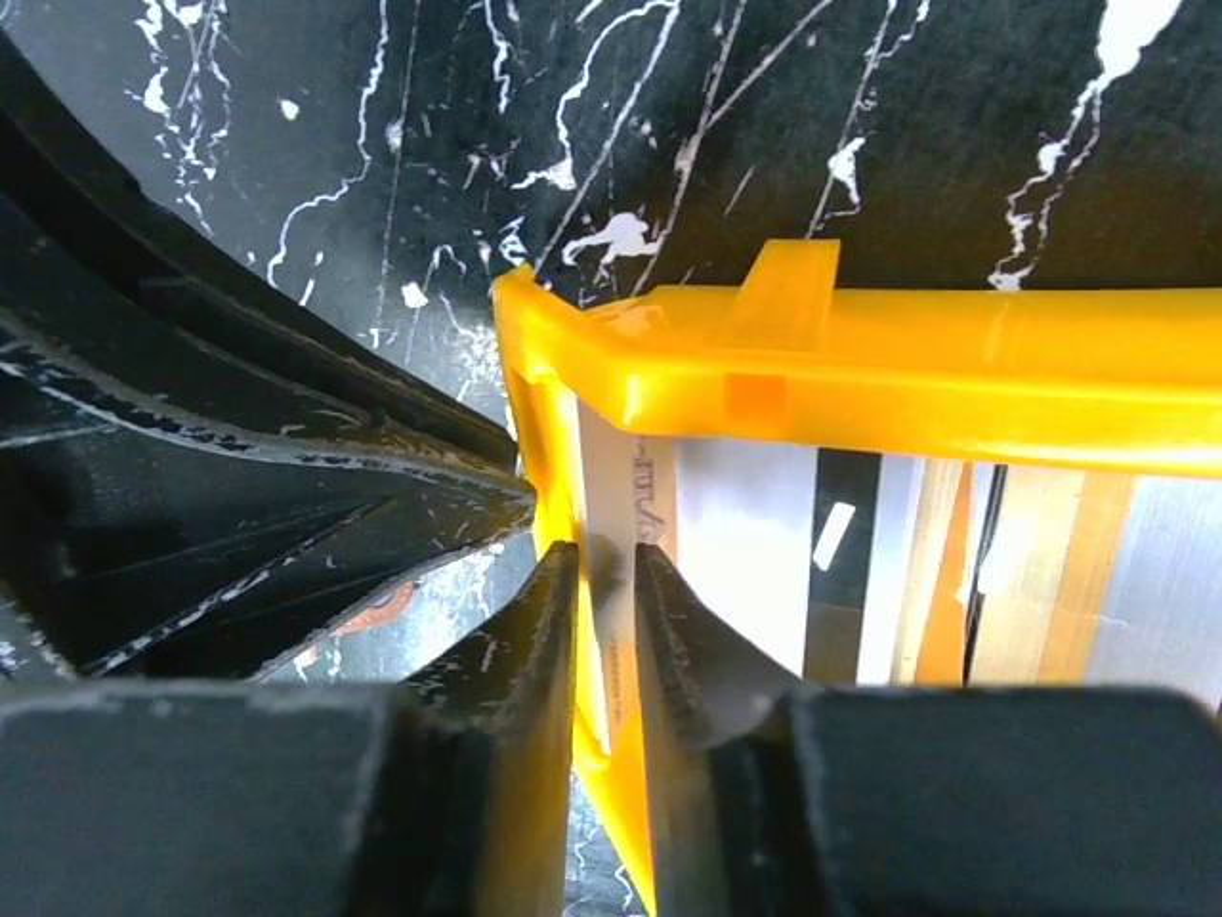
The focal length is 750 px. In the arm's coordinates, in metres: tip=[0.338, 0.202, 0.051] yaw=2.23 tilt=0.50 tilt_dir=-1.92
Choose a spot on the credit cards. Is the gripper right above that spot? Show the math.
Credit cards: at (726, 516)
Spot straight below the gripper: (609, 563)
Gap right in the picture ≈ 0.020 m
Gap up in the picture ≈ 0.002 m
Picture right, in the arm's axes = (cos(yaw), sin(yaw)) = (cos(2.23), sin(2.23)) = (-0.612, 0.790)
Picture up, in the arm's axes = (-sin(yaw), cos(yaw)) = (-0.790, -0.612)
Move = gap right × picture right + gap up × picture up = 0.020 × (-0.612, 0.790) + 0.002 × (-0.790, -0.612) = (-0.014, 0.015) m
New position = tip + move = (0.338, 0.202) + (-0.014, 0.015) = (0.324, 0.217) m
Distance to move = √((-0.014)² + 0.015²) = 0.021 m
Lined up (within 0.02 m)? 0.021 ≥ 0.02, so no
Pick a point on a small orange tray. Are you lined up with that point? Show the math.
Small orange tray: at (898, 363)
Spot straight below the gripper: (609, 563)
Gap right in the picture ≈ 0.045 m
Gap up in the picture ≈ 0.056 m
Picture right, in the arm's axes = (cos(yaw), sin(yaw)) = (cos(2.23), sin(2.23)) = (-0.612, 0.790)
Picture up, in the arm's axes = (-sin(yaw), cos(yaw)) = (-0.790, -0.612)
Move = gap right × picture right + gap up × picture up = 0.045 × (-0.612, 0.790) + 0.056 × (-0.790, -0.612) = (-0.072, 0.001) m
New position = tip + move = (0.338, 0.202) + (-0.072, 0.001) = (0.266, 0.203) m
Distance to move = √((-0.072)² + 0.001²) = 0.072 m
Lined up (within 0.02 m)? 0.072 ≥ 0.02, so no
